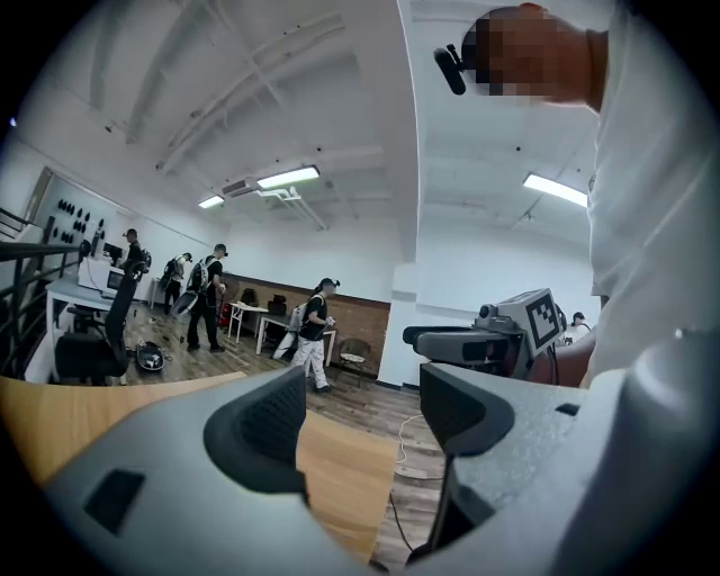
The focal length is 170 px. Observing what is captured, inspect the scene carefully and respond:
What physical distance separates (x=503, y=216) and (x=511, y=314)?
3587 millimetres

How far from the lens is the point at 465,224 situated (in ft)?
9.235

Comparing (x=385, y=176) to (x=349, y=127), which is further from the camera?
(x=385, y=176)

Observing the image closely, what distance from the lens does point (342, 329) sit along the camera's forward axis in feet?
10.496

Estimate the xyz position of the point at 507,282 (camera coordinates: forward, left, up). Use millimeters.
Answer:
(2476, -2592, 33)

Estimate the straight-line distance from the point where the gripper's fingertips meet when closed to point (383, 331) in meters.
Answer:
3.001

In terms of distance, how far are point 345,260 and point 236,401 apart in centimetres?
340.6

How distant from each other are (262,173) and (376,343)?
4.022 metres

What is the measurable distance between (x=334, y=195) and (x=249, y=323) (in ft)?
12.341

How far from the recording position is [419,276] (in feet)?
8.988

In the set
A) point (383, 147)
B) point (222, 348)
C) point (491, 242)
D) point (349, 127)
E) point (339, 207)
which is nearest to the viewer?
point (383, 147)

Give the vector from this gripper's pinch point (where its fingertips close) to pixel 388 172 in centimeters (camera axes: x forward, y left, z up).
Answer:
(95.8, -18.0, 84.9)

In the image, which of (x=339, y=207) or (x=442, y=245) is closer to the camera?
(x=442, y=245)

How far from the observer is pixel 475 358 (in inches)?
5.57

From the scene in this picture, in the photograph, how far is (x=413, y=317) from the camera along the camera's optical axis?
8.926 feet

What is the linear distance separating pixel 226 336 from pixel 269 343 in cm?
95.2

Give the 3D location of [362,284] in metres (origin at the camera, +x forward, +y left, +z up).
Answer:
(3.228, -0.013, 0.014)

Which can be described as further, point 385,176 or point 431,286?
point 431,286

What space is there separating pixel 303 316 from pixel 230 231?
16.167 ft

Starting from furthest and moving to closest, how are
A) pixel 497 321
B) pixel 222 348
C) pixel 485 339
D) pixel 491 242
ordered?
pixel 491 242 > pixel 222 348 > pixel 497 321 > pixel 485 339

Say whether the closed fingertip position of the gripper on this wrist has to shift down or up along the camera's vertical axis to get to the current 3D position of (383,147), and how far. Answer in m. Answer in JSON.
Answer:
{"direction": "up", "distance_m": 0.896}

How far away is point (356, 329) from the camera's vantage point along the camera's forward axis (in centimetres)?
312.8

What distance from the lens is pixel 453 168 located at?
196.0 centimetres

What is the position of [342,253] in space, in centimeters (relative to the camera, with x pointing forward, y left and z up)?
(343.7, 40.2, 64.2)

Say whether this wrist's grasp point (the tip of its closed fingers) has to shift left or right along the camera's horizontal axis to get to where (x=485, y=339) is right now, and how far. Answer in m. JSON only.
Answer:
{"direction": "right", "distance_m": 0.117}

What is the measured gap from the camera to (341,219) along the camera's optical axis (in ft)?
11.756

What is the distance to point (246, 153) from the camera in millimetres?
2275
